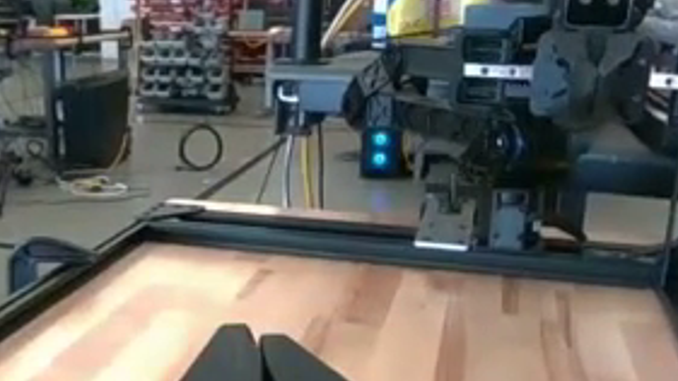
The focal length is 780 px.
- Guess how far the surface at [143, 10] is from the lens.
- roughly 4.68 m
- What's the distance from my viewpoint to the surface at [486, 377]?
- roughly 0.54 m
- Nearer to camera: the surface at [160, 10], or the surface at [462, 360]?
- the surface at [462, 360]
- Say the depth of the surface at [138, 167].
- roughly 3.78 m
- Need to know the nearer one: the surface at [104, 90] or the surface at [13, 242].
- the surface at [13, 242]
